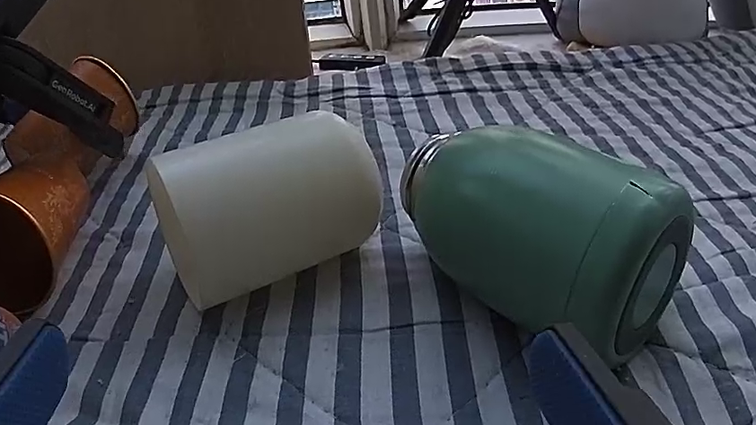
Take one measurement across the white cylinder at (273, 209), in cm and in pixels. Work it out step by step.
True size ≈ 6.6 cm
Edge pixels: (244, 131), (296, 271)
Size in the image = √((296 - 244)² + (271 - 131)²) = 149 px
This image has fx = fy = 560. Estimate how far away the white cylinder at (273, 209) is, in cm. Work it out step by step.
Distance from the camera = focal length · true size / size in the image = 560 · 6.6 / 149 = 24.8 cm
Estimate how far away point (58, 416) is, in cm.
19.6
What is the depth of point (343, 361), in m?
0.209
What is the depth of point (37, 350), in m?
0.090
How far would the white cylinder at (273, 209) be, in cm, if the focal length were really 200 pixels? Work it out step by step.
Distance from the camera = focal length · true size / size in the image = 200 · 6.6 / 149 = 8.9 cm
